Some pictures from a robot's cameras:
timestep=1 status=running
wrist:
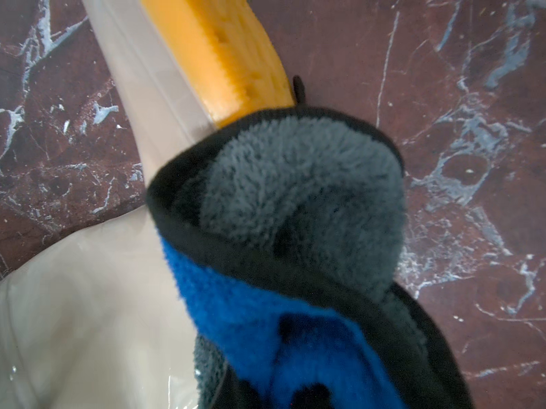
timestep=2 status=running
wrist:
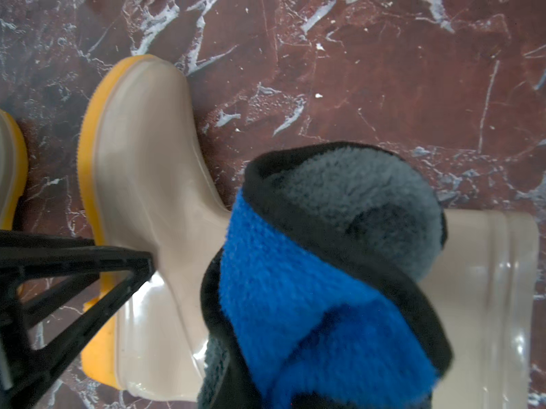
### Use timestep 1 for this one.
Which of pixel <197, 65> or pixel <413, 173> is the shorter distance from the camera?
pixel <197, 65>

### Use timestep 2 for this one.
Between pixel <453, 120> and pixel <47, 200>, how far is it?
0.418 m

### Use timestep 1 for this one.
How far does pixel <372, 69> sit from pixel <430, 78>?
0.030 m

